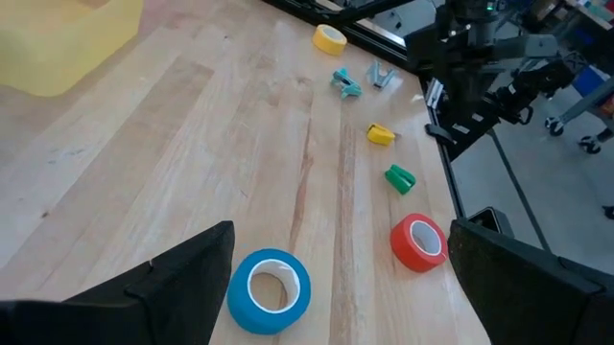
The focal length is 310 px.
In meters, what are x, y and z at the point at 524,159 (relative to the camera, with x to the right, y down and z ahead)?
(2.061, -0.160, 2.955)

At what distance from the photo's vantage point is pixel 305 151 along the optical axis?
15.03 inches

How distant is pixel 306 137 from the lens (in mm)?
400

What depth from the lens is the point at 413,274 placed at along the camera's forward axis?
1.088 ft

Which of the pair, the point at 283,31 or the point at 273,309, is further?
the point at 283,31

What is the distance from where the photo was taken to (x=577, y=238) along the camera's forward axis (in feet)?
7.934

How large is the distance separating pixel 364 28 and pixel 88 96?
557mm

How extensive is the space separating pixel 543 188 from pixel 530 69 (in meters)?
2.631

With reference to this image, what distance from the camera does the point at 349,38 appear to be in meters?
0.642

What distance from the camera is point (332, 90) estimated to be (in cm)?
49.7

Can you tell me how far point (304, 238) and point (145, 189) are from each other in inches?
5.92

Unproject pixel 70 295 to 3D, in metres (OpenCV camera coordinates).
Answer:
(-0.157, 0.078, 0.202)

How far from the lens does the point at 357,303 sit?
28.3 cm

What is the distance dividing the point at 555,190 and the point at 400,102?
10.087 ft

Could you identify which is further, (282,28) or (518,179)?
(518,179)

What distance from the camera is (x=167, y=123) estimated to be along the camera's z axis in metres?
0.322

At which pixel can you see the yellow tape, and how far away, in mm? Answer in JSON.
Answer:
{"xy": [329, 38], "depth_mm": 557}
